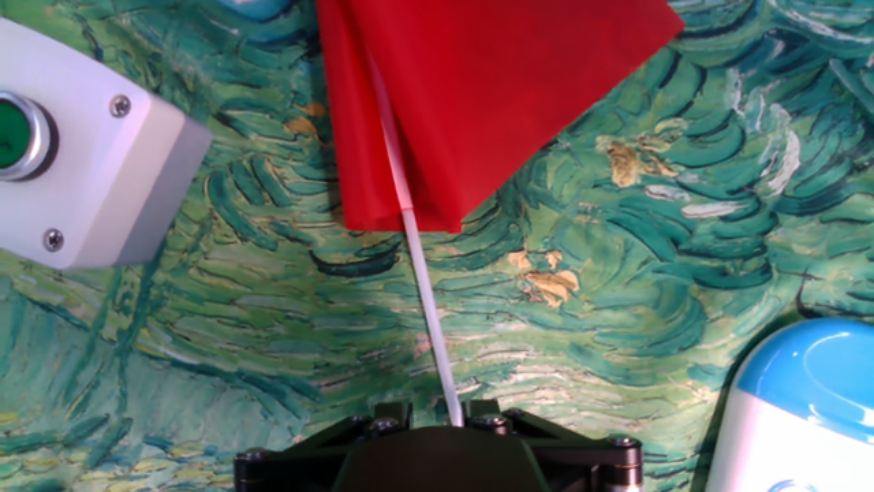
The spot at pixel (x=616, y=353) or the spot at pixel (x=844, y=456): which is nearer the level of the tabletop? spot at pixel (x=616, y=353)
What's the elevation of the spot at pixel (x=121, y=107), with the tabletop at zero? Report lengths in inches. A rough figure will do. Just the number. 3
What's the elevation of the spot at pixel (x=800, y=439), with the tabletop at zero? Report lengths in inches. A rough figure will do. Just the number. 1
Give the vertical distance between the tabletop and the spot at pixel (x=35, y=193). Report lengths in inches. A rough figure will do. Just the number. 3
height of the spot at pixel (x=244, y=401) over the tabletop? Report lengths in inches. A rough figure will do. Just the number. 0
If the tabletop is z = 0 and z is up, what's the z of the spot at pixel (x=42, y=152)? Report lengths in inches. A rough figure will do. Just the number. 3
